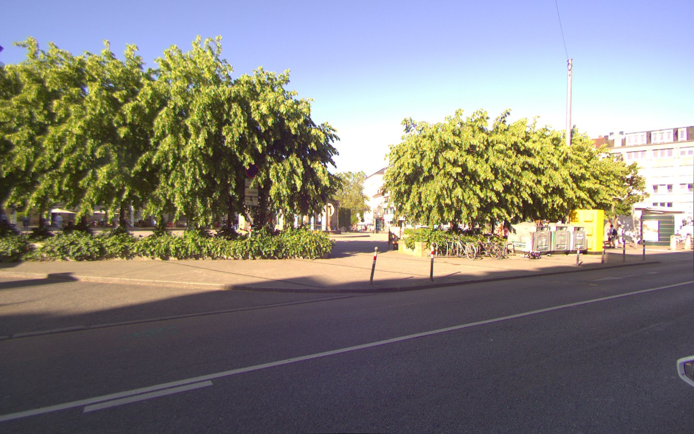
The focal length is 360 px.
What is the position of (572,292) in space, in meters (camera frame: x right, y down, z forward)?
(5.03, 1.58, 8.04)

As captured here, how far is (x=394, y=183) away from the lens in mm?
18631

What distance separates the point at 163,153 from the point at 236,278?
21.3 ft

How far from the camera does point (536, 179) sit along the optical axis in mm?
19447

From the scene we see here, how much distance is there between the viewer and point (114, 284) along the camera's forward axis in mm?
8730

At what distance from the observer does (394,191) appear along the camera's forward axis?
17550 millimetres

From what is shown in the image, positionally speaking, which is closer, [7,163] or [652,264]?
[7,163]

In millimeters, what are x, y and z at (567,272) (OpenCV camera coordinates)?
(7419, 1728, 12120)

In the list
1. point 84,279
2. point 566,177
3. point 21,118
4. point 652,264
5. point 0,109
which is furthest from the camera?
point 566,177

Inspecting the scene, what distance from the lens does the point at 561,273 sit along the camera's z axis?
39.5 feet

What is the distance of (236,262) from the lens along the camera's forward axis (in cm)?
1250

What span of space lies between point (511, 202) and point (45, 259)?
20.3m

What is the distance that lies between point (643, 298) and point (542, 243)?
1116cm

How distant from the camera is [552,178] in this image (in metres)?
18.5

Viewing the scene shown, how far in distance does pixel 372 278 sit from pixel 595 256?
44.2 feet

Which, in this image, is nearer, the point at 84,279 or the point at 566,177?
the point at 84,279

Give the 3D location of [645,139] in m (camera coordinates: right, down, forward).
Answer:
(56.62, -14.82, 68.09)

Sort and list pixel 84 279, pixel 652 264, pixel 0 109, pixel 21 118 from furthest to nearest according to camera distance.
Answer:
pixel 652 264
pixel 21 118
pixel 0 109
pixel 84 279

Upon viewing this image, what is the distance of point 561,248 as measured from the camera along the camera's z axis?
62.0 feet

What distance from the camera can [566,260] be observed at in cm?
1517

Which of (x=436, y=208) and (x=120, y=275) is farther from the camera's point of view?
(x=436, y=208)

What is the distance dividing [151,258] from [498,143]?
15.7 m

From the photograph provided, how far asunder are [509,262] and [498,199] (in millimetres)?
5672
